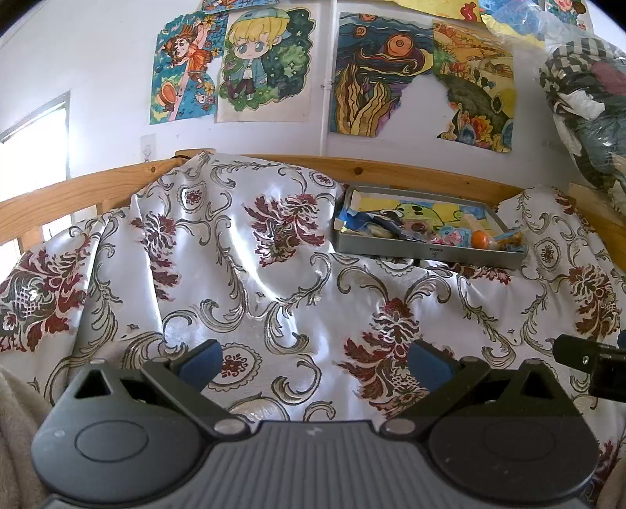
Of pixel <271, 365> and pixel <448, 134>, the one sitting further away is pixel <448, 134>.
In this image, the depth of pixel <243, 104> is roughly 0.68 metres.
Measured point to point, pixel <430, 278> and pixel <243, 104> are 0.66 metres apart.
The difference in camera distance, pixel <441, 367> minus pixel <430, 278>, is -0.28 metres.
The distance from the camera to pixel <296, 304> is 0.40 metres.
